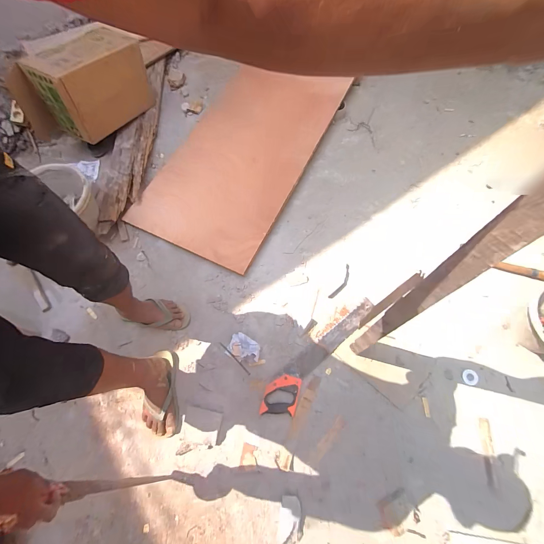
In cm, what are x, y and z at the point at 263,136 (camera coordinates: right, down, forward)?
(-4.4, -69.7, 147.9)

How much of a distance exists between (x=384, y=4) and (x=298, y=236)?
109.5 centimetres

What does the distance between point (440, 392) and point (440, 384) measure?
25 millimetres

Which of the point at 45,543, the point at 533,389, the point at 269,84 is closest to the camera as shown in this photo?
the point at 45,543

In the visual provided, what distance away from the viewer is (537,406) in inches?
37.77

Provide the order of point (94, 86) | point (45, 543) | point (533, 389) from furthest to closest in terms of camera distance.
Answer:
point (94, 86) > point (533, 389) > point (45, 543)

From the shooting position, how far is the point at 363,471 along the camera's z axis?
901mm

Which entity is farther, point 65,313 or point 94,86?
point 94,86

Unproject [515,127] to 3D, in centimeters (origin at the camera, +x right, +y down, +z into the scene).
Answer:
(124.3, -74.1, 146.5)

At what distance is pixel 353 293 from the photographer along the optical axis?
1.14m

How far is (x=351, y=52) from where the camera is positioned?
0.18 metres

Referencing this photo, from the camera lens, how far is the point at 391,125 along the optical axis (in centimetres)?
152.9

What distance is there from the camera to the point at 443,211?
1.27 meters

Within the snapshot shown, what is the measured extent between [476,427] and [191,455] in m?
0.94

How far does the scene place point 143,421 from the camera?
97.5 centimetres

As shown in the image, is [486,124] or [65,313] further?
[486,124]

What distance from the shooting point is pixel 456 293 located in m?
1.12

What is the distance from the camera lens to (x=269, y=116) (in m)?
1.53

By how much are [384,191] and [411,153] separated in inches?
10.88

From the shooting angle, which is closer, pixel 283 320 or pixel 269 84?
pixel 283 320

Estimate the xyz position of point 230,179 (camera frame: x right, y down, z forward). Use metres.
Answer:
(-0.199, -0.451, 1.392)

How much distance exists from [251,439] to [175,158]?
129.4 centimetres

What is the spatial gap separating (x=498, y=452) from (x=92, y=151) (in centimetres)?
212.4
